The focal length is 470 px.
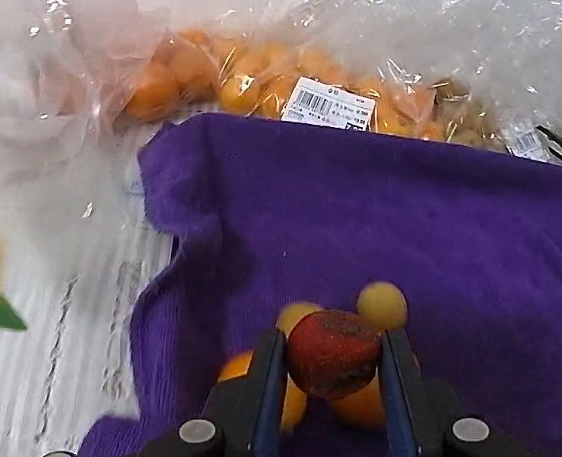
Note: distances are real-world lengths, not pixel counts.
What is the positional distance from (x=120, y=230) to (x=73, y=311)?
5.5 centimetres

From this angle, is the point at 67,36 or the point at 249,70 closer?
the point at 67,36

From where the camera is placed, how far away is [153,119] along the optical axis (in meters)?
0.308

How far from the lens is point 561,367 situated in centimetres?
21.7

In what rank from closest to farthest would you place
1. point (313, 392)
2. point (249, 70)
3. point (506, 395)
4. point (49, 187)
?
point (313, 392)
point (506, 395)
point (49, 187)
point (249, 70)

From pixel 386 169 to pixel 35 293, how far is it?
214 millimetres

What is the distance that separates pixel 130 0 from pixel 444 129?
0.236 m

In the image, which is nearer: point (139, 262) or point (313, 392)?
point (313, 392)

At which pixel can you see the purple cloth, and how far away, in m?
(415,214), 0.284 m

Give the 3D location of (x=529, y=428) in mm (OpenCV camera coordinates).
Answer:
(119, 99, 190)

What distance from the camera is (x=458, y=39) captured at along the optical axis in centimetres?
34.1

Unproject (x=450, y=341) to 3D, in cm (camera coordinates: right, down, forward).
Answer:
(8.5, 5.7, 22.1)

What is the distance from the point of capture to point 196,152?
240mm

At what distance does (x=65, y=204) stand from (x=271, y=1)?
22.0 cm

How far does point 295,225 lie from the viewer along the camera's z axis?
259 mm

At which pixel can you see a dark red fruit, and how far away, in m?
(333, 354), 0.109 m

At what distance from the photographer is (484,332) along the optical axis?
0.747 ft

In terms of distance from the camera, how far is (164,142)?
25.0 cm

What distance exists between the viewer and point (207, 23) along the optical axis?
34.9 centimetres
